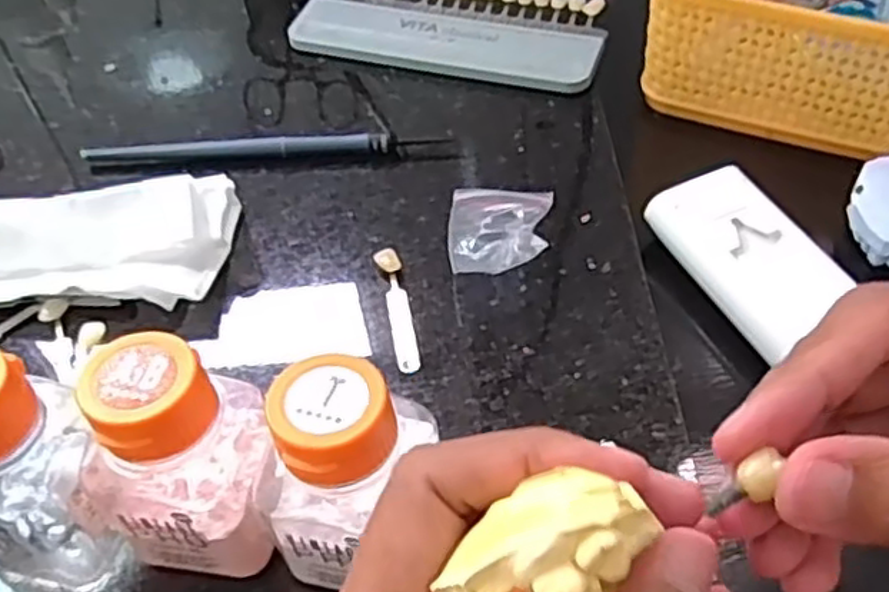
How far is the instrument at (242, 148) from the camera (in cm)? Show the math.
Opposite edges: (81, 157), (453, 141)
Actual span ≈ 15.8 cm
Span in the image = √((453 − 81)² + (157 − 141)²) = 372 px
Focal length ≈ 850 px
Depth = focal length × actual span / span in the image = 850 × 15.8 / 372 = 36.1 cm
